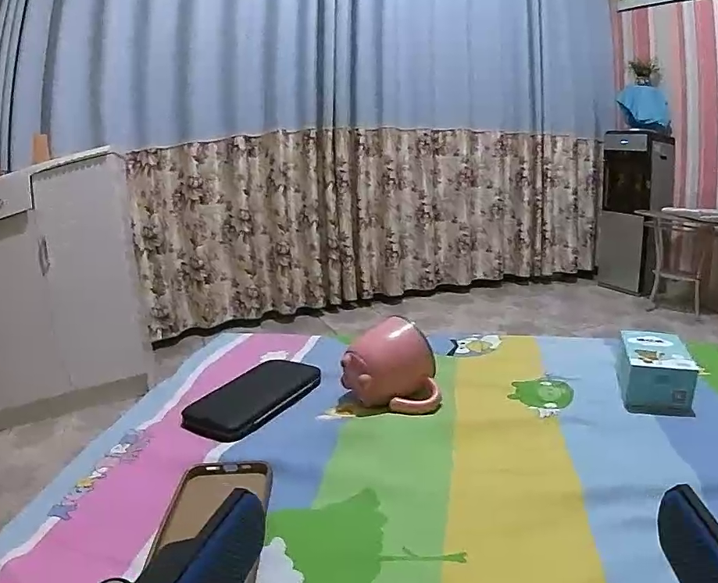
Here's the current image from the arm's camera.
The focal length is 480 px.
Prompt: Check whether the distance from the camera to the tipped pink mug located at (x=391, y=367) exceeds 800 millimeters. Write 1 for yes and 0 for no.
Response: 0

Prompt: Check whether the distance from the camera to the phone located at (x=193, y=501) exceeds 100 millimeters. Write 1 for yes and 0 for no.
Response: 1

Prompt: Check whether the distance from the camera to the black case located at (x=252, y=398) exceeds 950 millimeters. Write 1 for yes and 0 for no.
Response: 0

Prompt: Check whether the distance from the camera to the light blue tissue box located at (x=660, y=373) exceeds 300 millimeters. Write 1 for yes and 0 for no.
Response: 1

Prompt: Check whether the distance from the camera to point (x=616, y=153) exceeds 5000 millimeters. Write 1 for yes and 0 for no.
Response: 0

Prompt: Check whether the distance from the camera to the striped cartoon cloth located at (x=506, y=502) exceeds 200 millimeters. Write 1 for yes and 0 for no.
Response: 1

